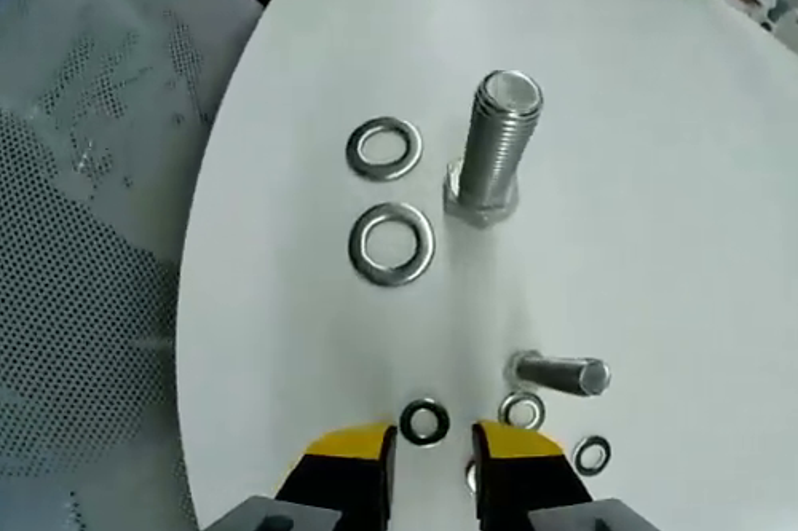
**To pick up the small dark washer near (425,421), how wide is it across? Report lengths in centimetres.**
About 2.0 centimetres, judging by the image.

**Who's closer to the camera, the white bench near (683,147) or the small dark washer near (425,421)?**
That would be the small dark washer.

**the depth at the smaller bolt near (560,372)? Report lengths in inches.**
3.2 inches, roughly.

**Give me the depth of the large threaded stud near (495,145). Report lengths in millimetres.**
96 millimetres, roughly.

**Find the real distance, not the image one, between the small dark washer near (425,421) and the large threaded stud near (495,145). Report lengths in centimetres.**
Straight line: 10.5 centimetres.

